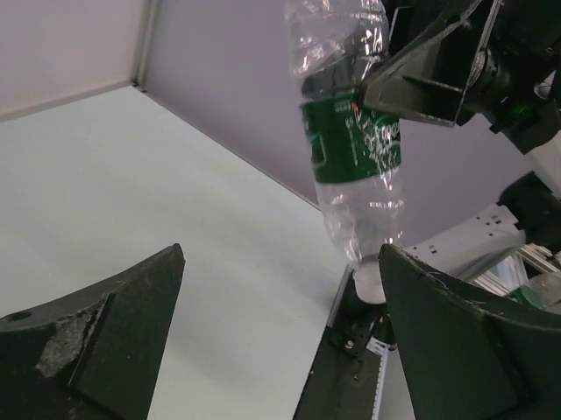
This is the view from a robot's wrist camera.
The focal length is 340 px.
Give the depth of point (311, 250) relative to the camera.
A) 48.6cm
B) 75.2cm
B
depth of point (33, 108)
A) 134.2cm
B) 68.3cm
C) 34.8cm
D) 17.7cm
B
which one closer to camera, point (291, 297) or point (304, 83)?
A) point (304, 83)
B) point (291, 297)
A
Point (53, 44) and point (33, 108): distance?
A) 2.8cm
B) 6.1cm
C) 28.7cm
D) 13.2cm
D
